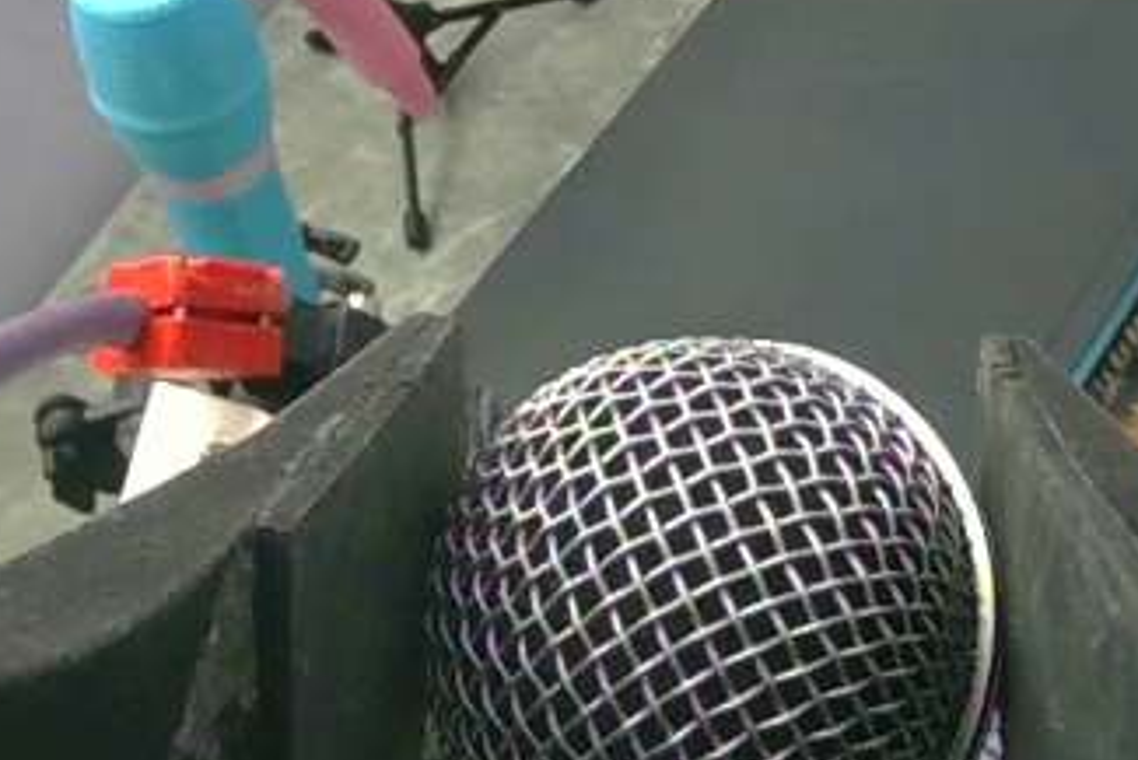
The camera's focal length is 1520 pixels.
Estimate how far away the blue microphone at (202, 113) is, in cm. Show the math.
True size ≈ 3.8 cm
Endpoints: (121, 135), (270, 96)
Apparent size = √((270 − 121)² + (135 − 96)²) = 154 px
Distance from the camera = focal length × true size / apparent size = 1520 × 3.8 / 154 = 37.5 cm
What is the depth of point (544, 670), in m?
0.115
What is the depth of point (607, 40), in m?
0.898
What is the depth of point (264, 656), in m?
0.091
